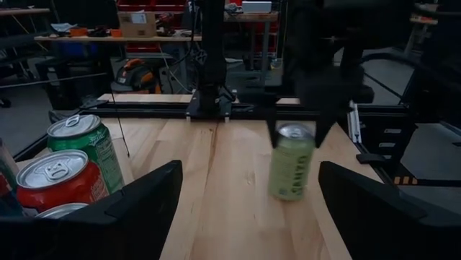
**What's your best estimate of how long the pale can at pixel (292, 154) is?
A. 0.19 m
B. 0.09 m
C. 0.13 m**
C.

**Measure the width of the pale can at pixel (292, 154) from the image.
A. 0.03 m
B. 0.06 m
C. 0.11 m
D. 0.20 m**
B.

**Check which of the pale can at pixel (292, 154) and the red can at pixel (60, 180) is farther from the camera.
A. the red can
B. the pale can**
B.

